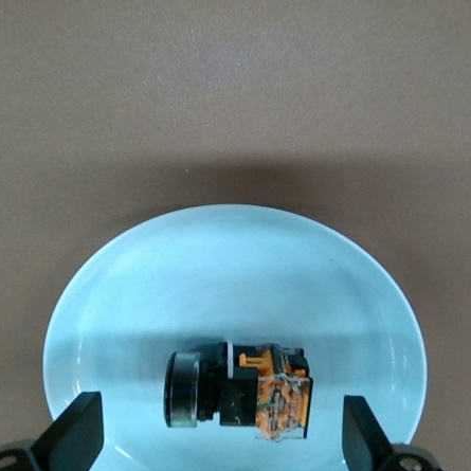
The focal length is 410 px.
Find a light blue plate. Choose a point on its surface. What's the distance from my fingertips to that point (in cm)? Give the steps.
Where the fingertips would meet: at (226, 404), depth ≈ 16.4 cm
Light blue plate: at (242, 274), depth ≈ 19.9 cm
Ahead = object depth - fingertip depth = 19.9 - 16.4 = 3.5 cm
Right of the fingertips ≈ 0.6 cm
Down from the fingertips ≈ -5.1 cm
Total distance = √(ahead² + right² + down²) = √(3.5² + 0.6² + (-5.1)²) = 6.2 cm
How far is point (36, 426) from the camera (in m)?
0.228
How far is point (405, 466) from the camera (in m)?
0.103
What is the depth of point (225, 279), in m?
0.200
